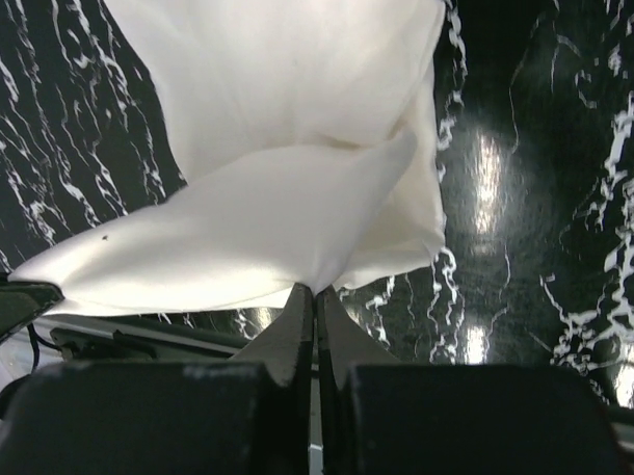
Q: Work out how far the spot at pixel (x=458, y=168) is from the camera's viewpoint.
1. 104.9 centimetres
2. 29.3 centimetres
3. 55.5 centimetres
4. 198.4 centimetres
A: 2
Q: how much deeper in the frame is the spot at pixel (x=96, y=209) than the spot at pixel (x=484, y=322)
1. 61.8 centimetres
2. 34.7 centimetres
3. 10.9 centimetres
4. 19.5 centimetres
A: 3
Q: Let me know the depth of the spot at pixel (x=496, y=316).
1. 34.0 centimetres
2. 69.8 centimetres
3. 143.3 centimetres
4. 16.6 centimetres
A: 1
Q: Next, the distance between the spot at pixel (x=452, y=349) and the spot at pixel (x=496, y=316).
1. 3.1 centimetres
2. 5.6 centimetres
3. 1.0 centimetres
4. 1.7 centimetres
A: 2
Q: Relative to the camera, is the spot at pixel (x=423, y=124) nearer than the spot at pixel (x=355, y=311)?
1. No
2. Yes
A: 2
